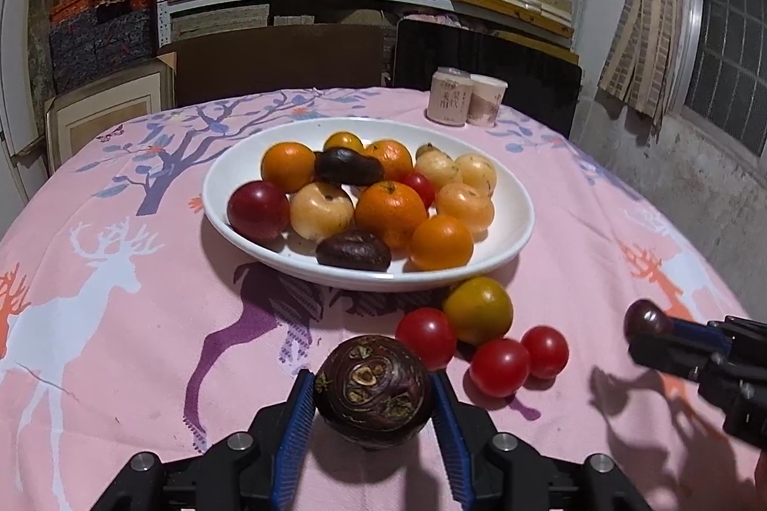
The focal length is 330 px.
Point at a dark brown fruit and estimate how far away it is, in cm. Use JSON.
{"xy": [374, 395], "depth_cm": 10.4}
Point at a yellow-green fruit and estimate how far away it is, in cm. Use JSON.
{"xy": [479, 310], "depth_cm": 15.9}
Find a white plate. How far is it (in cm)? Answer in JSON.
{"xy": [232, 168], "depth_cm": 24.7}
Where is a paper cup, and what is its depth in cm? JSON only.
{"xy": [489, 89], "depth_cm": 43.8}
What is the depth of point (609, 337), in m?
0.19
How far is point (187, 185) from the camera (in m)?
0.28
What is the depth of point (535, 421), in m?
0.15
